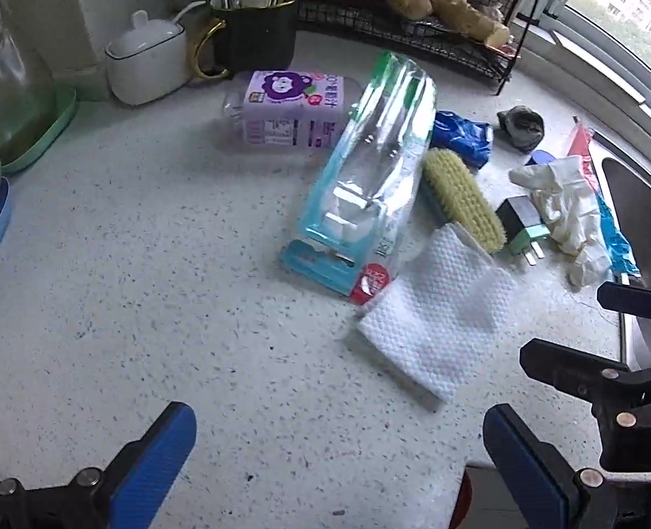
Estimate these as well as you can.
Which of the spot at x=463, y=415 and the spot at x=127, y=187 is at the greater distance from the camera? spot at x=127, y=187
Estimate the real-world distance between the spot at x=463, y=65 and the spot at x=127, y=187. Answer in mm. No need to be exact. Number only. 417
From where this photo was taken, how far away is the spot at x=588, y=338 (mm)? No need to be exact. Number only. 223
